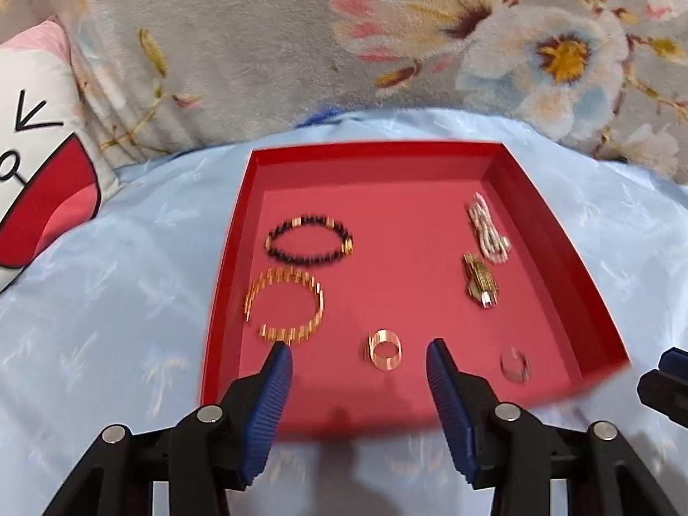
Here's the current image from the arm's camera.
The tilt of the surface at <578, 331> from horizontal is 87°.
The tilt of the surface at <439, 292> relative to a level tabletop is 6°.
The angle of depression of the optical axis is 43°.
